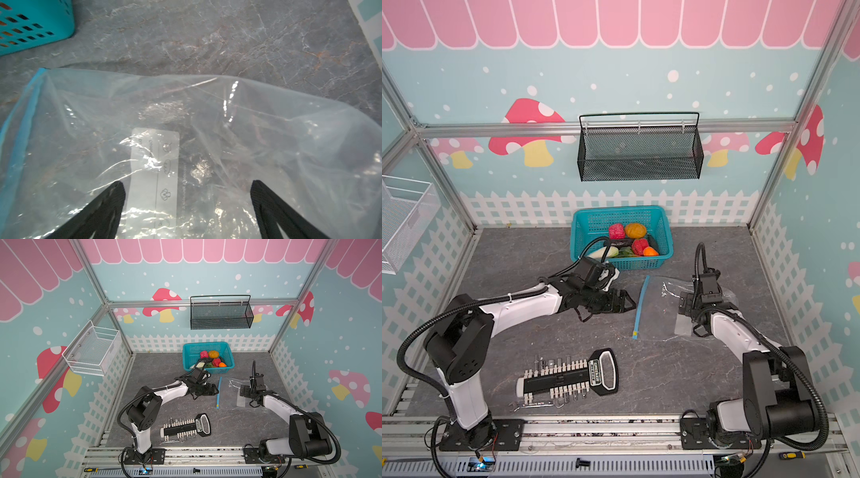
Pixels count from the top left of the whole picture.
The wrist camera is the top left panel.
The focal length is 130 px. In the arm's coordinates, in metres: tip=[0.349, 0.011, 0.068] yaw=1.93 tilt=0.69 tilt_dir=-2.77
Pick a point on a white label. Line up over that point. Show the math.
White label: at (154, 165)
Spot straight below the gripper: (186, 174)
Offset right in the image ≈ -0.036 m
Offset up in the image ≈ 0.009 m
Image right, in the arm's axes = (cos(yaw), sin(yaw)) = (cos(1.93), sin(1.93)) = (-0.352, 0.936)
Image up, in the arm's axes = (-sin(yaw), cos(yaw)) = (-0.936, -0.352)
Move = offset right · image right + offset up · image up = -0.036 · (-0.352, 0.936) + 0.009 · (-0.936, -0.352) = (0.004, -0.037) m
Target = tip + move = (0.349, 0.011) + (0.004, -0.037) = (0.353, -0.026) m
Distance to move = √(0.004² + (-0.037)²) = 0.037 m
Lined up before moving (within 0.02 m)? 0.037 ≥ 0.02, so no
